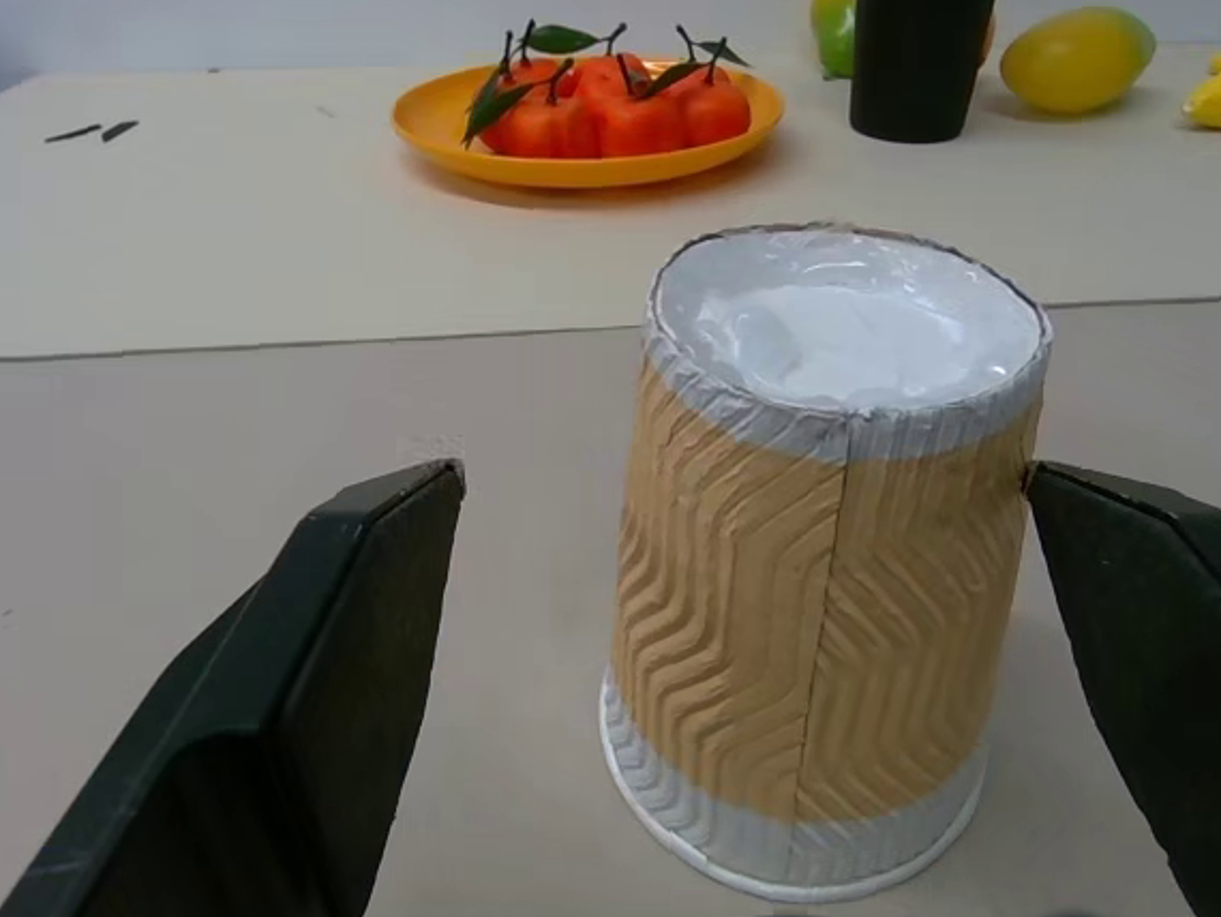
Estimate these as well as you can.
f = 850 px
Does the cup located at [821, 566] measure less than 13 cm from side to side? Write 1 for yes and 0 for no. 1
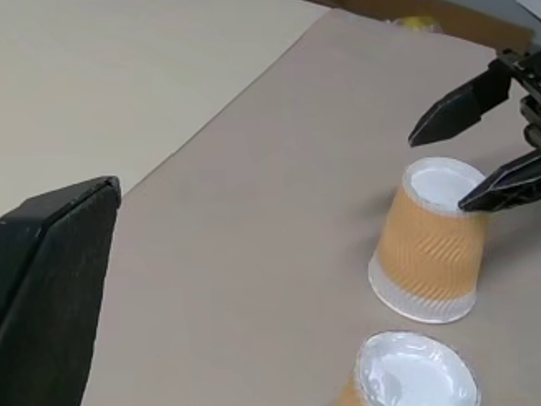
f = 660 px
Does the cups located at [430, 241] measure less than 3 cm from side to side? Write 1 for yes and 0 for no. 0
